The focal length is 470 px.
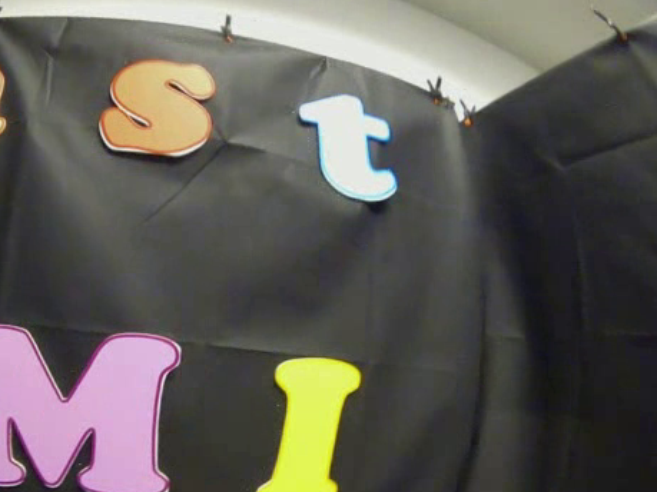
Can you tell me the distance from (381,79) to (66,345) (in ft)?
3.310

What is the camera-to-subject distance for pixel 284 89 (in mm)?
967

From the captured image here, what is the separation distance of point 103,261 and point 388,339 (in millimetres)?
544

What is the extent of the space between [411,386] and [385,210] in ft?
1.291

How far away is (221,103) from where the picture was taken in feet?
2.890

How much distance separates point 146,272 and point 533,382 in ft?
2.789

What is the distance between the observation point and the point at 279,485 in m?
0.703

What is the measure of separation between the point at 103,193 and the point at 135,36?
462 mm

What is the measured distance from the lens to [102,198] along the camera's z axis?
709 mm

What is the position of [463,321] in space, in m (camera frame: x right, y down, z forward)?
(0.301, 0.161, 0.973)

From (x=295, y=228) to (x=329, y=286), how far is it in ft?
0.438

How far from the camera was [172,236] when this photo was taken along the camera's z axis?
29.33 inches

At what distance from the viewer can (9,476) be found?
1.659ft

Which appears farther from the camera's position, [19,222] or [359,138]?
[359,138]

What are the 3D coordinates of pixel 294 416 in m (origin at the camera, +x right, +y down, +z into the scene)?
(-0.048, 0.330, 0.743)

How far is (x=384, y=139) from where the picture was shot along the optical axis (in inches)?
40.58

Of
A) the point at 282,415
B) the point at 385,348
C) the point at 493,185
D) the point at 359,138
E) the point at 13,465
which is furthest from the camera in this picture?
the point at 493,185

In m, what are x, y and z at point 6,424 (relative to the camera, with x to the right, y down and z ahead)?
(-0.493, 0.305, 0.530)

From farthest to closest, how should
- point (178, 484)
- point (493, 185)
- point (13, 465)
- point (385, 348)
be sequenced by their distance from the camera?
point (493, 185) > point (385, 348) > point (178, 484) > point (13, 465)

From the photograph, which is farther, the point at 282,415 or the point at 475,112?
the point at 475,112

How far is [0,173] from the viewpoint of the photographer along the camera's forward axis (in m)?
0.644

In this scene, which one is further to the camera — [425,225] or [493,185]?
[493,185]

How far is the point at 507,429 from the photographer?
0.908 metres
